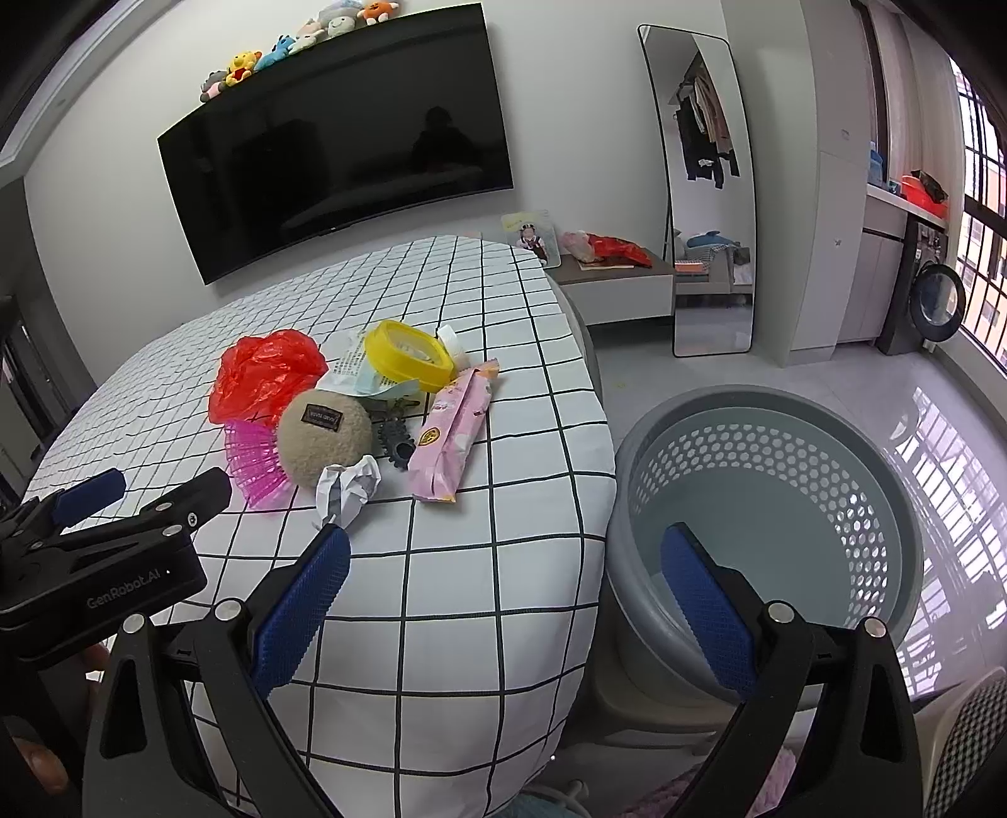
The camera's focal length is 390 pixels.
Operator: What's the minimum gripper opening that fits around the wrapper? [cm]
Robot: 3.4 cm
Operator: Need the closer of the dark toothed clip and the grey perforated basket to the camera.
Robot: The dark toothed clip
Operator: nearer the camera? the wrapper or the paper
Robot: The paper
